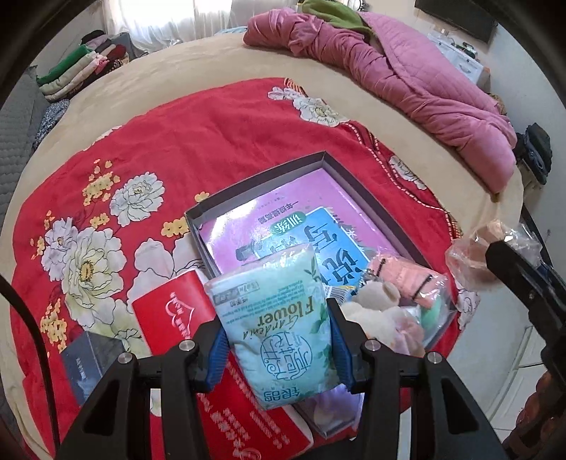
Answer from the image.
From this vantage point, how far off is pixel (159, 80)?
52.7 cm.
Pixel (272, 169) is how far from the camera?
28.7 cm.
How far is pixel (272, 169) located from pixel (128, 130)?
38.8 cm.
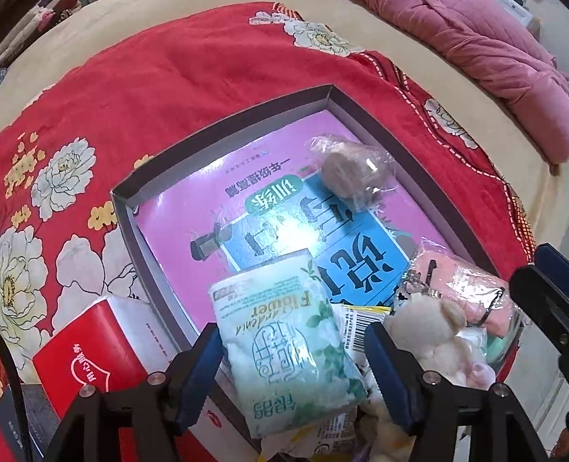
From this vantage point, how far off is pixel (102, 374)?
7.8 cm.
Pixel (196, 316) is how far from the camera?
16.8 cm.
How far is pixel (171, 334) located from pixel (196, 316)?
3.2 cm.
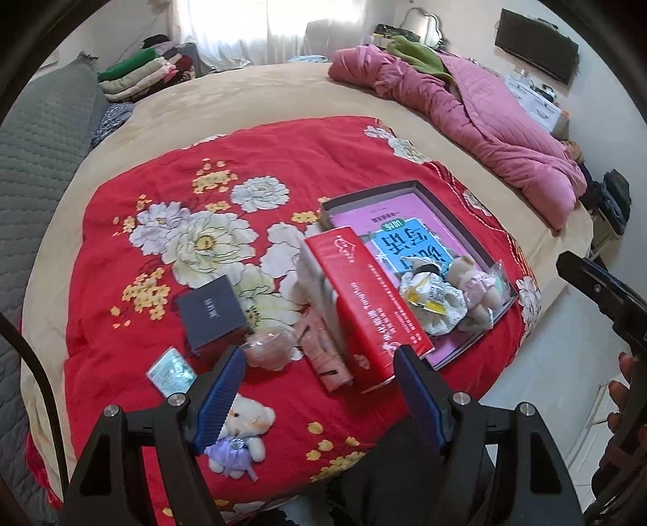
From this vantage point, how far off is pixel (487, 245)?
40.4 cm.
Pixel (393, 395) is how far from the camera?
29.0 cm.
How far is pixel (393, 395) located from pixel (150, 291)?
39.0 cm.
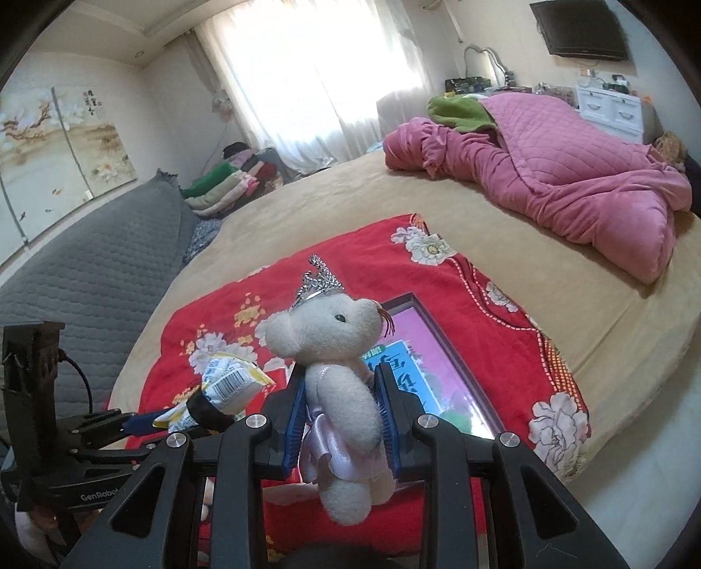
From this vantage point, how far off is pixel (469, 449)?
6.6 cm.
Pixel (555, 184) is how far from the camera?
46.9 cm.
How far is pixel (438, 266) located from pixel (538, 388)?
31.4 cm.
